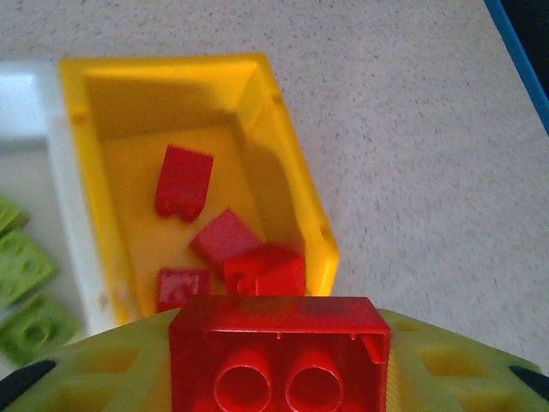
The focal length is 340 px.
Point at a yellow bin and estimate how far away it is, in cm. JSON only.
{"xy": [218, 106], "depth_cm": 24.4}
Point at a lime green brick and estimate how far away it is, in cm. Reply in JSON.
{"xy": [26, 268], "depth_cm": 18.7}
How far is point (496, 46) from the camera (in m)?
0.46
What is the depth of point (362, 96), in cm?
34.4
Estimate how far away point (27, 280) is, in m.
0.19
